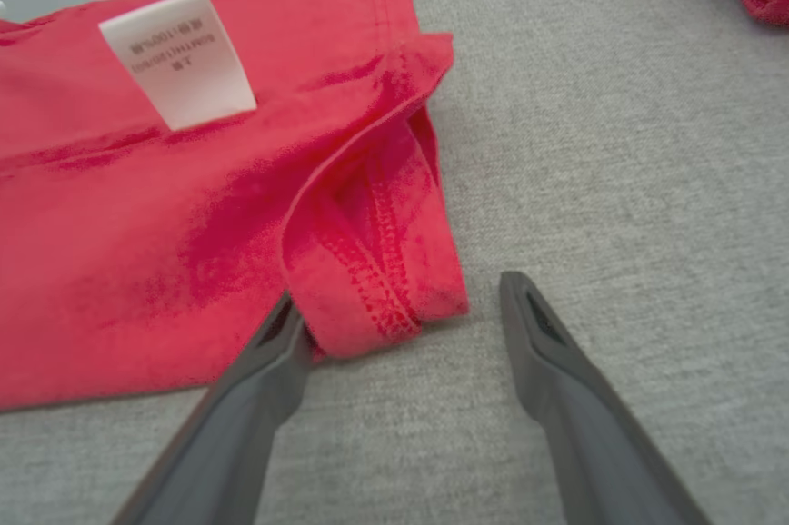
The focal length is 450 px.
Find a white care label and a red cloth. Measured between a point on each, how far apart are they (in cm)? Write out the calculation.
White care label: pixel (168, 40), depth ≈ 10.9 cm
Red cloth: pixel (63, 246), depth ≈ 11.8 cm
Difference in the image plane ≈ 6.0 cm
Depth difference = 11.8 - 10.9 = 0.9 cm
Distance = sqrt(difference in the image plane^2 + depth difference^2) = sqrt(6.0^2 + 0.9^2) = 6.1 cm
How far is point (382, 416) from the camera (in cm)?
9.5
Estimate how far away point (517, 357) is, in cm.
8.8
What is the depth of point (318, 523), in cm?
8.5
